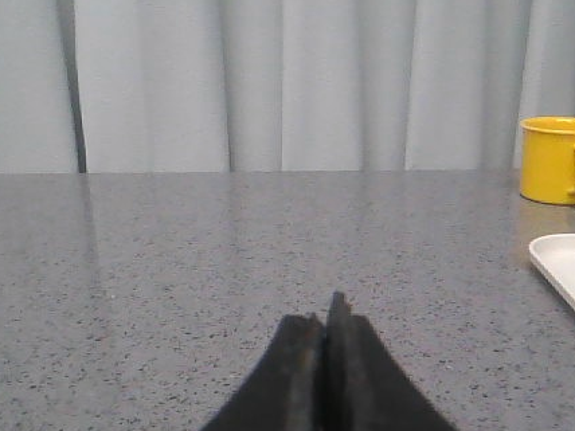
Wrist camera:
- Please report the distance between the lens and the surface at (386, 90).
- 71.4 cm.
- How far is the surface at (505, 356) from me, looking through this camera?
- 33.2 cm.
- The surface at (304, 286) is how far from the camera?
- 42.5 cm.
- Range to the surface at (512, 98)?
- 71.4 cm.
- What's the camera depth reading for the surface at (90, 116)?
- 71.5 cm.
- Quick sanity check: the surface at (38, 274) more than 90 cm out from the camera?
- No.
